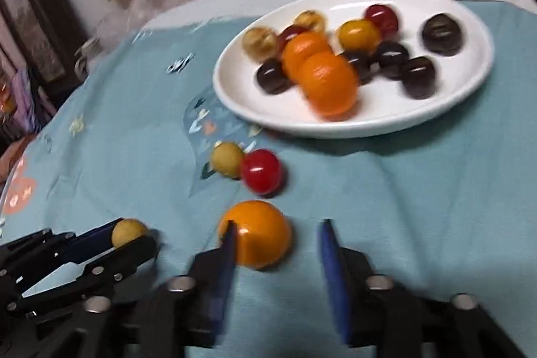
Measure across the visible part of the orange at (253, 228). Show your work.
Actual span ≈ 3.6 cm
Edge pixels: (237, 204), (275, 261)
Span in pixels = sqrt((275 - 237)^2 + (261 - 204)^2) = 69 px
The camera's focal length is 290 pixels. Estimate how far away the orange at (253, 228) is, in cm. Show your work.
Distance from the camera = focal length * actual span / span in pixels = 290 * 3.6 / 69 = 15.1 cm
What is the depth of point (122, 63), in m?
0.491
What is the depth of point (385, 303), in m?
0.068
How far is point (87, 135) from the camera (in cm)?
34.1
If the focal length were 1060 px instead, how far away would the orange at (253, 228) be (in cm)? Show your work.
Distance from the camera = focal length * actual span / span in pixels = 1060 * 3.6 / 69 = 55.3 cm
